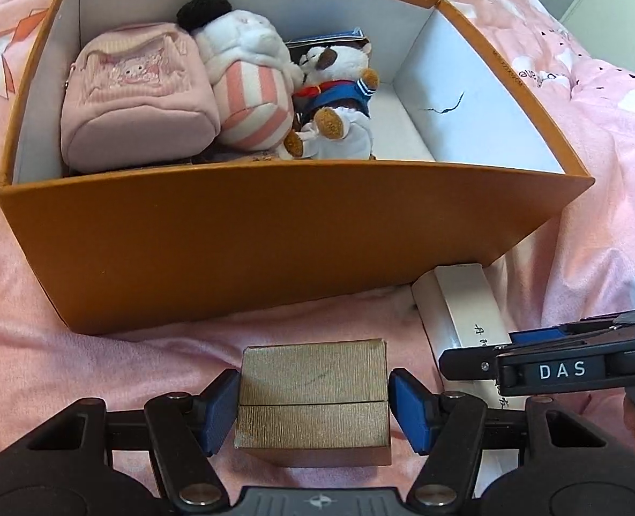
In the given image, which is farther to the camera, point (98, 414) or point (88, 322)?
point (88, 322)

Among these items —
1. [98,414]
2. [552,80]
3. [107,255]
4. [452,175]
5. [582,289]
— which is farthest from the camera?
[552,80]

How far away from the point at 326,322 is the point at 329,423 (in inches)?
3.70

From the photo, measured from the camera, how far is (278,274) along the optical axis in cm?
17.1

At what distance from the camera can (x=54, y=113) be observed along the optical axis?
0.15 metres

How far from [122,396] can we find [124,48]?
0.18m

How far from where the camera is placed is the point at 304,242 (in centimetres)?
15.3

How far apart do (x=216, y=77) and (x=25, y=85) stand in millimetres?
130

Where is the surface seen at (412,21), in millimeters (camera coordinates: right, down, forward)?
(80, -203, 289)

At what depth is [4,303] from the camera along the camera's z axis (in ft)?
0.48

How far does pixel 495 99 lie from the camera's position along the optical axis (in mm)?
250

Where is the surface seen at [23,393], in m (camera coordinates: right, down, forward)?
(-0.126, 0.056, 0.128)

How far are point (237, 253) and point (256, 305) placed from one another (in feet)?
0.18

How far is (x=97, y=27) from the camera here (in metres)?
0.21

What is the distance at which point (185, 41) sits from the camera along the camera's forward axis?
0.663 ft

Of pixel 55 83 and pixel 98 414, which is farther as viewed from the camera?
pixel 55 83

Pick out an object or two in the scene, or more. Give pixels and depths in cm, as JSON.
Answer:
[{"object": "bear plush", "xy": [334, 91], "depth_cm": 24.6}, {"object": "pink pouch", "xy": [136, 91], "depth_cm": 17.6}, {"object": "small gold box", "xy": [313, 369], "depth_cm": 12.9}, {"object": "open orange box", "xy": [264, 246], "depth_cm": 14.7}, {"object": "striped plush", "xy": [248, 86], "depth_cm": 20.9}]

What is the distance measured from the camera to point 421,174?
5.35 inches
